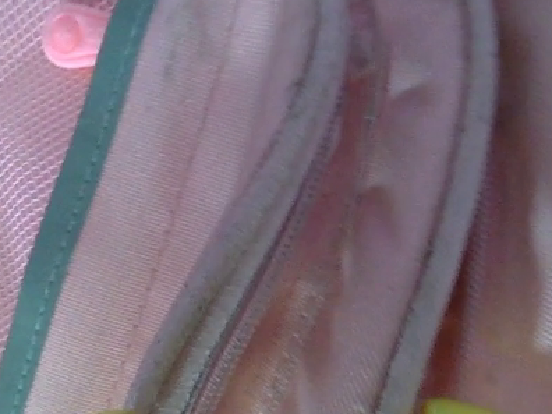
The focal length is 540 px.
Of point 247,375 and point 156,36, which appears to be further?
point 156,36

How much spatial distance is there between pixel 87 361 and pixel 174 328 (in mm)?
34

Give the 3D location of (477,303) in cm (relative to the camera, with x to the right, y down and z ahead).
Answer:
(4.3, 2.1, 11.6)

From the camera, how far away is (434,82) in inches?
4.20

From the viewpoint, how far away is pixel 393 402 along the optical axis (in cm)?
9.1

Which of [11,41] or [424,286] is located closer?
[424,286]

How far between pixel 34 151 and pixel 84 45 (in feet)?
0.087

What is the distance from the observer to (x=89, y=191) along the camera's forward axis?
11.5 cm

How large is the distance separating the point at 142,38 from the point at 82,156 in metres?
0.029

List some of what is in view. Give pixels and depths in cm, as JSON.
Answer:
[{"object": "backpack", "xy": [305, 300], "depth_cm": 9.9}]

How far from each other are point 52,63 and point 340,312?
3.38 inches

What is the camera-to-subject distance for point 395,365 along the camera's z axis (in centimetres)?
9.2

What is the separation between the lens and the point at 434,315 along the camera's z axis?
0.095 meters

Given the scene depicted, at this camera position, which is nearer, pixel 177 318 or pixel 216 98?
pixel 177 318

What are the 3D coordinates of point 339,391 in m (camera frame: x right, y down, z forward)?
(0.011, 0.032, 0.093)

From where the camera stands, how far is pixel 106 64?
0.119 metres

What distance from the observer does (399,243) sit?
3.90 inches

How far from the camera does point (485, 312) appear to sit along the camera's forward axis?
11.6cm
